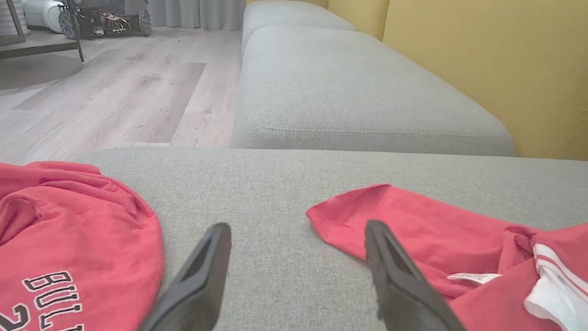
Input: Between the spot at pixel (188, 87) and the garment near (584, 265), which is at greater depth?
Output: spot at pixel (188, 87)
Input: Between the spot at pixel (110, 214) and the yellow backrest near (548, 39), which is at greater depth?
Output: yellow backrest near (548, 39)
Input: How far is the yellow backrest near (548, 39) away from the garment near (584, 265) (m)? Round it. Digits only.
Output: 0.61
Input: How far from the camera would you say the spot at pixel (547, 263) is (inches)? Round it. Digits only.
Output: 9
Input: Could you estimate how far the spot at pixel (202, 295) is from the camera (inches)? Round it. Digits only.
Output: 3
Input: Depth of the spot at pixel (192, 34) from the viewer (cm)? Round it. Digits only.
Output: 328
